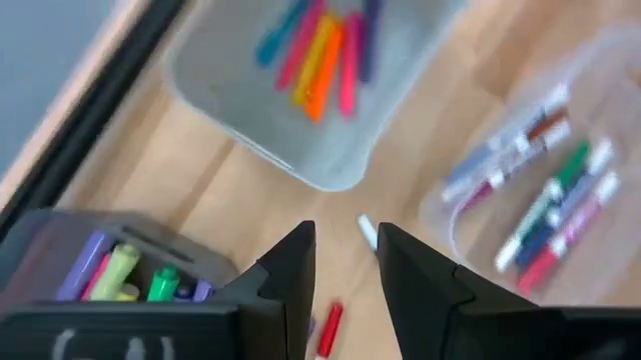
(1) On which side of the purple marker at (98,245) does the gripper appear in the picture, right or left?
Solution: Right
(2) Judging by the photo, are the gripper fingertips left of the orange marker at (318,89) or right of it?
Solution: Right
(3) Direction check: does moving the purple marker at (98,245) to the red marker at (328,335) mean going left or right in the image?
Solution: Right
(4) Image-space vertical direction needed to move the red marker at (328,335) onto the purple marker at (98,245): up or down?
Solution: Up
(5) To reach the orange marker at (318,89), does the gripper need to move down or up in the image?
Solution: Up
